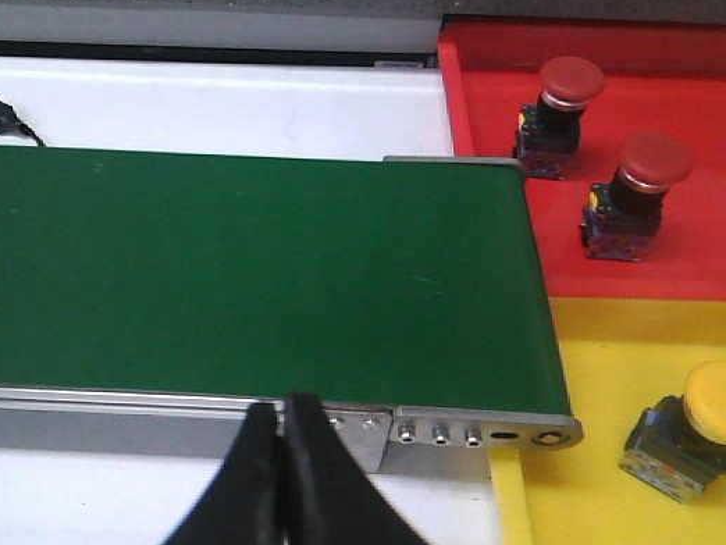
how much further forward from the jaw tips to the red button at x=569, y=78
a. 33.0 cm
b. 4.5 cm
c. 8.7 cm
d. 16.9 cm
a.
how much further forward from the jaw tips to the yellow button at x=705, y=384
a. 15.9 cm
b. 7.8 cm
a.
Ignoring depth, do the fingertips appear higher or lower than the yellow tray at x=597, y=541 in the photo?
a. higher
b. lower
a.
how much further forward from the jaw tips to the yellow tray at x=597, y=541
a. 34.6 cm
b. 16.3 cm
b.
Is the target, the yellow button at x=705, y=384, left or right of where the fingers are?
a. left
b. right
b.
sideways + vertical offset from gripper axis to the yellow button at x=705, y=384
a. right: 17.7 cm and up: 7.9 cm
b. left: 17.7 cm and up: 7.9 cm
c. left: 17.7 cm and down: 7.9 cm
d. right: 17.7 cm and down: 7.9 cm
d.
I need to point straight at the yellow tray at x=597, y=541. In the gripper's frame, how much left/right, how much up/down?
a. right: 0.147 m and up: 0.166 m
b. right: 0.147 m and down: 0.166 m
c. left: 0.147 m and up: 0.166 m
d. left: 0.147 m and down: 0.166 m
b.
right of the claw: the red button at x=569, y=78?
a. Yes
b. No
a.
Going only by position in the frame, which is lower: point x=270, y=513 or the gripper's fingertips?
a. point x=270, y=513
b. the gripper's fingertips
a.
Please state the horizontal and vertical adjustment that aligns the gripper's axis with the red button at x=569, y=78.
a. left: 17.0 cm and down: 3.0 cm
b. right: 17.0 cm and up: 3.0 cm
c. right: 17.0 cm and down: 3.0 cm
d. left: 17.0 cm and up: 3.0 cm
b.
